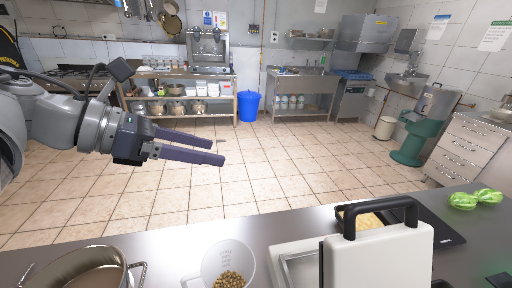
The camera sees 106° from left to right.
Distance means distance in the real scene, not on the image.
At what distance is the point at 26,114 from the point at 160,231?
22.35 inches

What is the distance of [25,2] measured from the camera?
259.8 centimetres

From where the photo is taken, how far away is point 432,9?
8.889 ft

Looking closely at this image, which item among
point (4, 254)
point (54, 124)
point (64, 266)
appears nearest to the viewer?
point (54, 124)

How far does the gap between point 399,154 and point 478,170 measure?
0.98 m

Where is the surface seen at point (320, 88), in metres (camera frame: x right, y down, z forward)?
(1.138, -0.979, 3.458)

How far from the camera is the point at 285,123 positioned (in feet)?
12.29

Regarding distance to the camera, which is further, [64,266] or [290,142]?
[290,142]

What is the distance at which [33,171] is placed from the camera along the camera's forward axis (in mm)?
2183

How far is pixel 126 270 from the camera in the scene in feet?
1.51

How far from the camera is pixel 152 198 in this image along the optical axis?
1948mm

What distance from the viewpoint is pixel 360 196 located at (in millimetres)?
2147

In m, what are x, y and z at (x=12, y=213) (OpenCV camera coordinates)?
(-2.122, 0.606, 1.708)

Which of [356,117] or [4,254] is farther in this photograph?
[356,117]

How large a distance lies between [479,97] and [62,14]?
17.983 feet

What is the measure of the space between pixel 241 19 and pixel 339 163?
9.035ft

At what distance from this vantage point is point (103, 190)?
6.565 ft

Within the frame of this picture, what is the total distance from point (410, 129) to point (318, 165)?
1303mm

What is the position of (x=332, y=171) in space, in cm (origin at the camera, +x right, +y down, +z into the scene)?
(98.1, 35.3, 251.4)

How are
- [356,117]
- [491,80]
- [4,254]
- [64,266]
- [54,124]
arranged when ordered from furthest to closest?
[356,117], [491,80], [4,254], [64,266], [54,124]

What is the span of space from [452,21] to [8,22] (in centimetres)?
586.2

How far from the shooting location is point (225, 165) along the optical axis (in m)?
2.49

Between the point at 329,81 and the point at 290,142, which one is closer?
the point at 290,142
